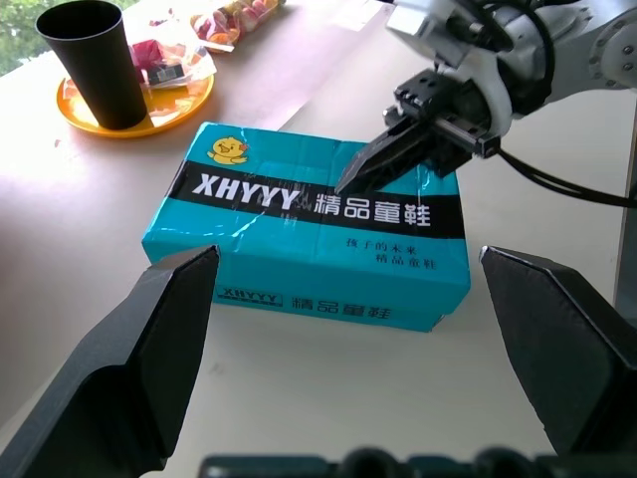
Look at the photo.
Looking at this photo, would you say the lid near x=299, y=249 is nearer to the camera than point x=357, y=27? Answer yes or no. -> Yes
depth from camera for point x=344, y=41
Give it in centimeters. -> 61.1 centimeters
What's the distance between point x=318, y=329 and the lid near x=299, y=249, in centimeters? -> 9.6 centimeters
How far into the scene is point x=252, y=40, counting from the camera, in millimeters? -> 609 millimeters
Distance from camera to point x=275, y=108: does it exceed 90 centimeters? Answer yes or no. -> No
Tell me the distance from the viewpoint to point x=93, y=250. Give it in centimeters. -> 38.1 centimeters
